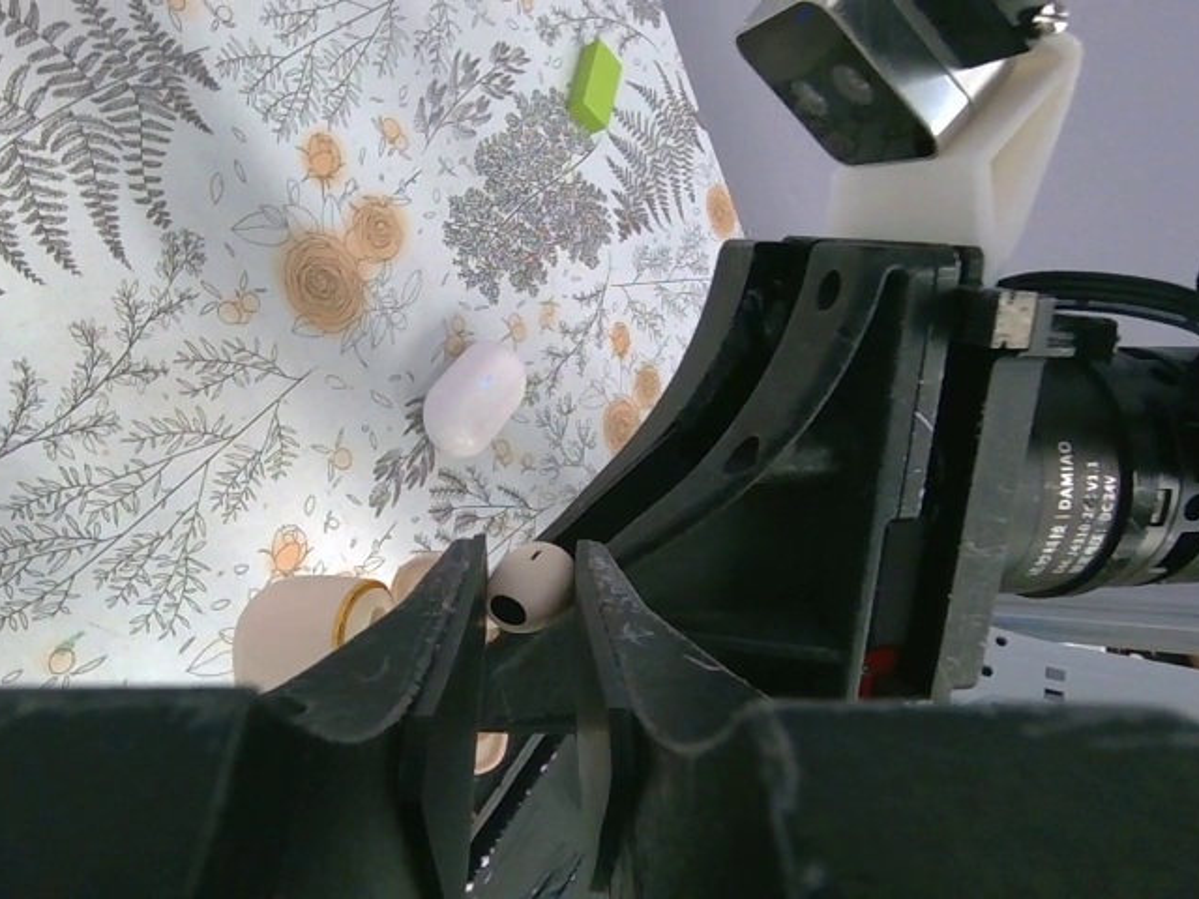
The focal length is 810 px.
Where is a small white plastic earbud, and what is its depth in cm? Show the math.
Position in the image: (531, 581)
Endpoints: (531, 544), (531, 632)
Apparent size = 632 - 544 = 88 px
Actual size: about 1.6 cm
Depth = focal length * actual size / apparent size = 810 * 1.6 / 88 = 14.7 cm
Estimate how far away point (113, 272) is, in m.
0.287
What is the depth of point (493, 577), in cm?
14.5
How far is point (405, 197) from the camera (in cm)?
38.8
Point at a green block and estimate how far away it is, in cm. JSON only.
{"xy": [591, 102], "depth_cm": 48.2}
